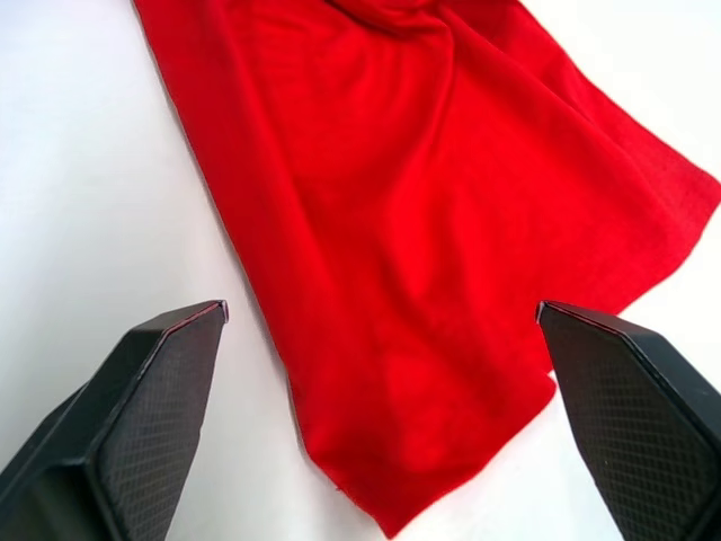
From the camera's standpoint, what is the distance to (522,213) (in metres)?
0.224

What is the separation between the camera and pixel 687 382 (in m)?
0.063

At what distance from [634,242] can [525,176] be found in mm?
66

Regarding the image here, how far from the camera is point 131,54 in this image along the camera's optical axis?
21.8cm

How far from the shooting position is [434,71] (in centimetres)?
26.5

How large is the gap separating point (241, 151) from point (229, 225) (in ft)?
0.126

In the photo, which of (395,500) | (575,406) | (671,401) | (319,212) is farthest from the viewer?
(319,212)

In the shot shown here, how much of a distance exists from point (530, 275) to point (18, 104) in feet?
0.778

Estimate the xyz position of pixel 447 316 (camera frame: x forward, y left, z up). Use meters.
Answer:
(0.173, -0.034, -0.019)

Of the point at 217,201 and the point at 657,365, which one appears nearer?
the point at 657,365

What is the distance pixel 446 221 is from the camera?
0.204 meters

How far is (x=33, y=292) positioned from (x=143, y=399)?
11.5 cm

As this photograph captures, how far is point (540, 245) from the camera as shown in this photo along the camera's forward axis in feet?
0.703

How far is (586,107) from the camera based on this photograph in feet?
0.917

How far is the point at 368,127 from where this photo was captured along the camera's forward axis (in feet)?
0.746

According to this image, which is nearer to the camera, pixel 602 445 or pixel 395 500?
pixel 602 445

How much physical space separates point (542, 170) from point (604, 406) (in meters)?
0.194

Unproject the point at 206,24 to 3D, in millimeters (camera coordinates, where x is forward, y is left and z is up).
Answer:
(236, 83, 131)

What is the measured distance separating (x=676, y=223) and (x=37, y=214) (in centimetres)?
30.5

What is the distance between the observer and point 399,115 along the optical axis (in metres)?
0.238

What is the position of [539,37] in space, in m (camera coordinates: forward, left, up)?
(0.291, -0.119, 0.153)

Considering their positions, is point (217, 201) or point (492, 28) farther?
point (492, 28)

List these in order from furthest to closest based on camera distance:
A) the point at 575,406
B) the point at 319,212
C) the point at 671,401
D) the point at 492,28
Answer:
the point at 492,28 > the point at 319,212 > the point at 575,406 > the point at 671,401
